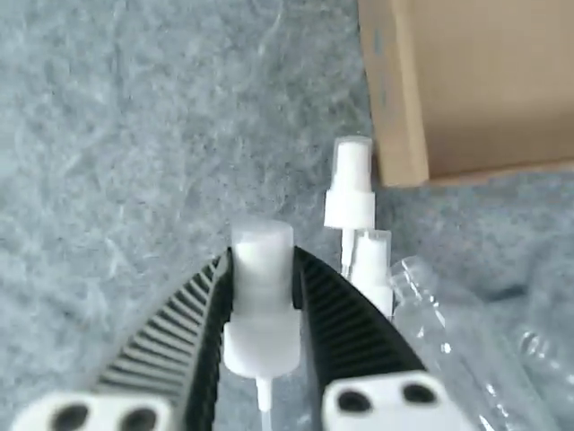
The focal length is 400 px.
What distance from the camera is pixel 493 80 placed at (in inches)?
7.51

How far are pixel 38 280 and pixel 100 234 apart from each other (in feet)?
0.12

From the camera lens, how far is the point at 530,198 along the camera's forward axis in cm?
19.1

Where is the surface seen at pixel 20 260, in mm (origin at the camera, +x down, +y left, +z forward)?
(21, 127, 193)

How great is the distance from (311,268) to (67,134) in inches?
5.61

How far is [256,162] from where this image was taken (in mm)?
192

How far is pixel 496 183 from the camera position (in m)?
0.19

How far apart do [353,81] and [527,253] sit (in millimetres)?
116

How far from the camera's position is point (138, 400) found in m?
0.07

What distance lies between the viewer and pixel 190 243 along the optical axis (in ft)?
0.63

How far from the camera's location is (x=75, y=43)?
194 millimetres

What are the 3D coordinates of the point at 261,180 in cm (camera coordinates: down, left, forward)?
(-1.7, 1.2, 19.2)

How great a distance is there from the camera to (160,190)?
19.2cm

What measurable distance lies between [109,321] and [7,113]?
0.11 metres

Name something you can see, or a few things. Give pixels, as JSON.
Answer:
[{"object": "capless clear bottle", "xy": [445, 338]}]
